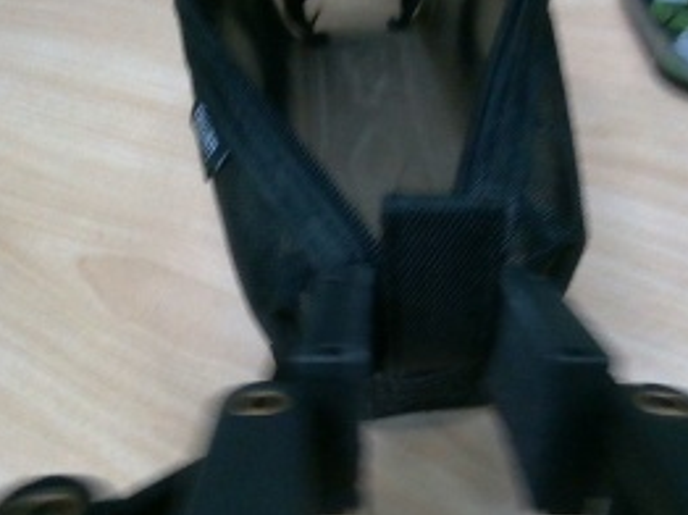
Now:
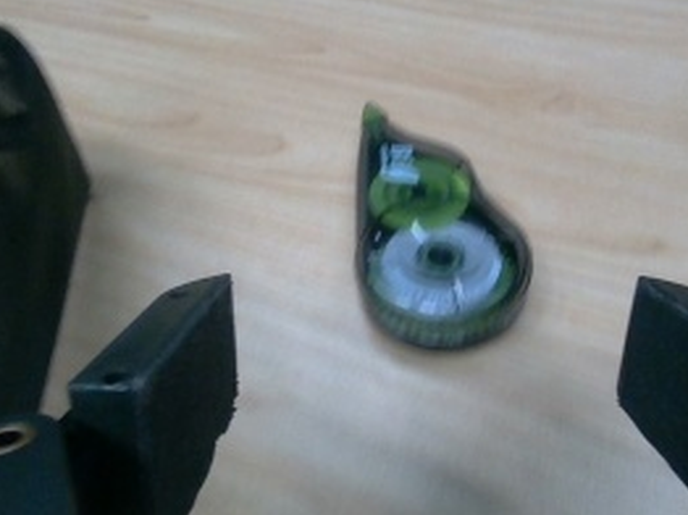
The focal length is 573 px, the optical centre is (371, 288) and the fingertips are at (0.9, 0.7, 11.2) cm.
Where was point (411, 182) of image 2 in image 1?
[682, 3]
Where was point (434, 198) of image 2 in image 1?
out of view
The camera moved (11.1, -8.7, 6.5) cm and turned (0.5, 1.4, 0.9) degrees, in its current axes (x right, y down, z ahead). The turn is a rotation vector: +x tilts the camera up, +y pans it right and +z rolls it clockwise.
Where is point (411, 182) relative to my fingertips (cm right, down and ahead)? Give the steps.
Match in image 1: (682, 3)
Lens distortion: small
With the camera's turn undone = (682, 3) rotated by (-0.5, -1.4, -0.9) degrees = (658, 8)
Disparity in x = 658 − 411 = 247 px
Pixels from centre = 658 − 371 = 287 px
Depth = (focal length × move right − pixels from centre × move ahead) / disparity = (573 × 11.1 − 287 × 6.5) / 247 = (6360.3 − 1865.5) / 247 = 4494.8 / 247 = 18.2 cm
Right of the camera = (x − centre x) × depth / focal length = (411 − 371) × 18.2 / 573 = 1.3 cm
Down from the camera = (y − centre y) × depth / focal length = (182 − 288) × 18.2 / 573 = -3.4 cm
Offset = (right, down, depth) − fingertips = (1.3, -3.4, 18.2) − (0.9, 0.7, 11.2) = (0.4, -4.1, 7.0) cm
Between the fingers? no
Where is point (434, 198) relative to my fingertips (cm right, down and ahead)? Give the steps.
Match in image 1: out of view, so can't triangulate
Depth by eye ≈ 17.1 cm
Right of the camera = (x − centre x) × depth / focal length = (434 − 371) × 17.1 / 573 = 1.9 cm
Down from the camera = (y − centre y) × depth / focal length = (198 − 288) × 17.1 / 573 = -2.7 cm
Offset = (right, down, depth) − fingertips = (1.9, -2.7, 17.1) − (0.9, 0.7, 11.2) = (1.0, -3.4, 5.9) cm
Between the fingers? no
